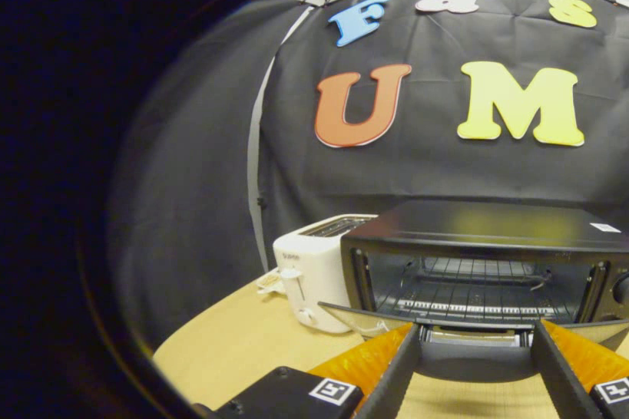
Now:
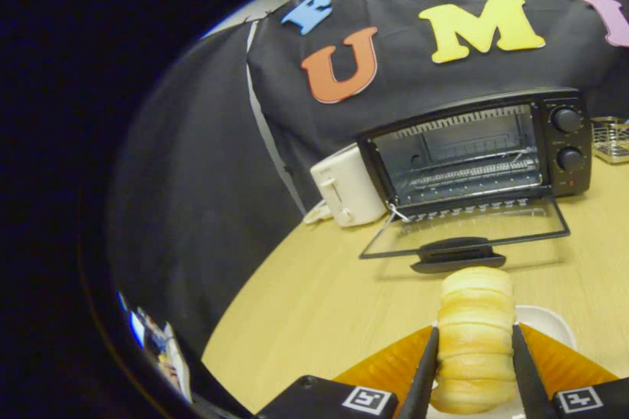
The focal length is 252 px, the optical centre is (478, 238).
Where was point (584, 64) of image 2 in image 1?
[616, 176]
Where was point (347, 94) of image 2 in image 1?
[350, 142]
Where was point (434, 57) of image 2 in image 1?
[460, 128]
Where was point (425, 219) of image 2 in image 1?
hidden
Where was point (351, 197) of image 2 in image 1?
[315, 302]
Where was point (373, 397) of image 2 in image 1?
on the gripper
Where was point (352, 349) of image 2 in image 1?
out of view
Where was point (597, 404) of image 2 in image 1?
on the gripper
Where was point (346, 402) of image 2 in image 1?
on the gripper
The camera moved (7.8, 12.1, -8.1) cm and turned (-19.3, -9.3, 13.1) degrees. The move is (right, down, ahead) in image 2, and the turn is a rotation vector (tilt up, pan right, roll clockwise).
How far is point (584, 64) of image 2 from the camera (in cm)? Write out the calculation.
Match in image 1: (616, 176)
Lens distortion: too large to triangulate
Depth ≈ 50.9 cm
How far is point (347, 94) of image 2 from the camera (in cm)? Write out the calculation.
Match in image 1: (350, 142)
Lens distortion: too large to triangulate
Depth ≈ 59.7 cm
